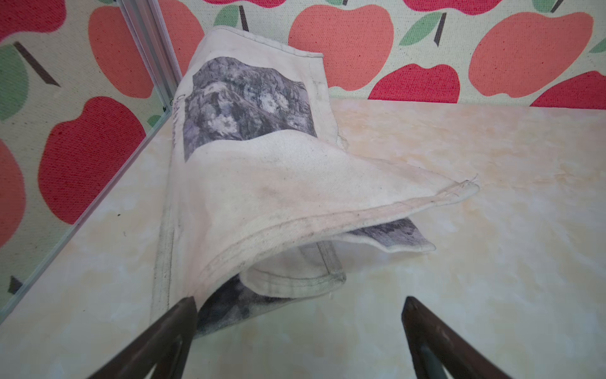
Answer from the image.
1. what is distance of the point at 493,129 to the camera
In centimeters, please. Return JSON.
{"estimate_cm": 34.9}
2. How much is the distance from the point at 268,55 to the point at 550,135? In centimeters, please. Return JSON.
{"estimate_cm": 46.6}
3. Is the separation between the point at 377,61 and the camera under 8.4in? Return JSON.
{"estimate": false}
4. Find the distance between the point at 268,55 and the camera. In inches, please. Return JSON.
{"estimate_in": 12.4}
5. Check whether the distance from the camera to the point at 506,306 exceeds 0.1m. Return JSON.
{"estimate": true}
